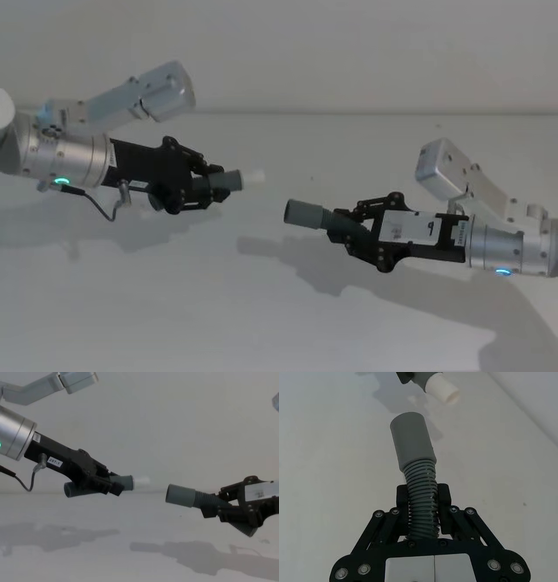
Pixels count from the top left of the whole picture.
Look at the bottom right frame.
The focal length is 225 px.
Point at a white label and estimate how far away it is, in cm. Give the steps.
Pixel: (431, 581)
Endpoints: (385, 579), (475, 579)
Size in the image = 475 - 385 = 90 px
True size ≈ 4.1 cm
Depth = focal length * true size / size in the image = 225 * 4.1 / 90 = 10.2 cm
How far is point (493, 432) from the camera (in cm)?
36.1
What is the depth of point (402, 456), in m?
0.164
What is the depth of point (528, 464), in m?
0.330
